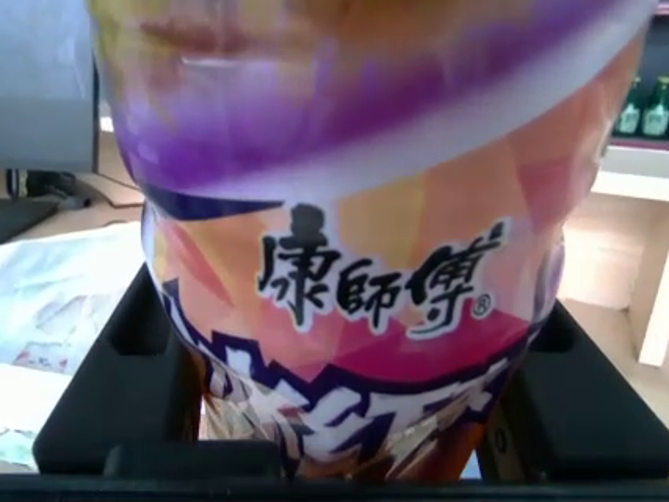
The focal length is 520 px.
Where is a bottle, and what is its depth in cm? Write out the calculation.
Position in the image: (657, 110)
Opposite edges: (653, 137), (661, 77)
Size in pixels = sqrt((661 - 653)^2 + (137 - 77)^2) = 61 px
Physical size ≈ 20.1 cm
Depth = focal length * physical size / size in pixels = 520 * 20.1 / 61 = 171.3 cm
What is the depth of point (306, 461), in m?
0.077
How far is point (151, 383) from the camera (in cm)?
7.6
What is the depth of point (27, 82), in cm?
72.0
